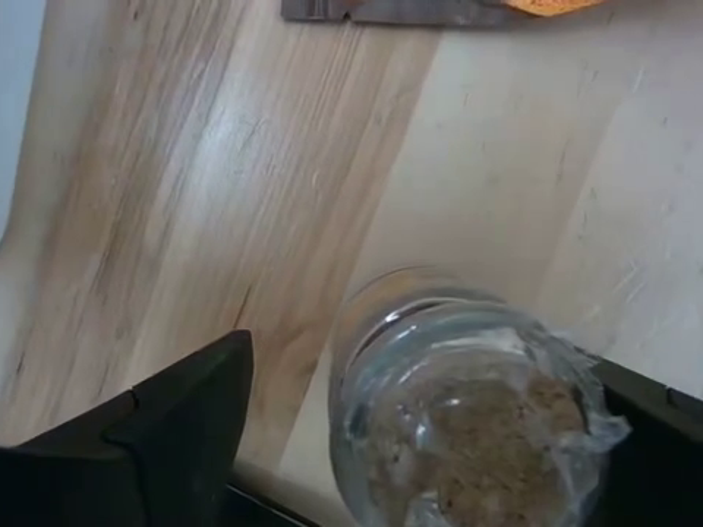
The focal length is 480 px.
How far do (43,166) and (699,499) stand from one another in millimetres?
137

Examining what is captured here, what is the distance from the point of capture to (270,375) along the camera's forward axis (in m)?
0.116

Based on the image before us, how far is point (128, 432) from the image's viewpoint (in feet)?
0.197

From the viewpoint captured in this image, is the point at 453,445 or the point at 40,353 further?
the point at 40,353

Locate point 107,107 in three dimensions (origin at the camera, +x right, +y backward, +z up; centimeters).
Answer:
(-5.7, -10.9, 3.6)

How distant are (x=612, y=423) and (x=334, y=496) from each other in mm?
75

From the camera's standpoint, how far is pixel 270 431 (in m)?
0.117

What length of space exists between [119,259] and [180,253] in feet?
0.049

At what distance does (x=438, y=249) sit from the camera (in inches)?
4.50

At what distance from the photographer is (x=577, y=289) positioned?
0.116 metres

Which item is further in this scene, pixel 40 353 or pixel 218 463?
pixel 40 353

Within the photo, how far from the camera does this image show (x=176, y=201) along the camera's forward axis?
11.2cm

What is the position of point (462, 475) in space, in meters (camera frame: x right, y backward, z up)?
(0.016, -0.067, -0.030)

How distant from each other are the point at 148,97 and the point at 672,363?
0.143 meters

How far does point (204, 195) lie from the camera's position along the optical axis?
11.2 cm

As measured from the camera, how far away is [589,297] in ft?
0.380

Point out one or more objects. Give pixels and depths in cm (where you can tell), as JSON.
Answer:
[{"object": "small clear glass jar", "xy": [469, 425]}, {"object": "wooden table", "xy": [211, 191], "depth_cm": 11.2}]
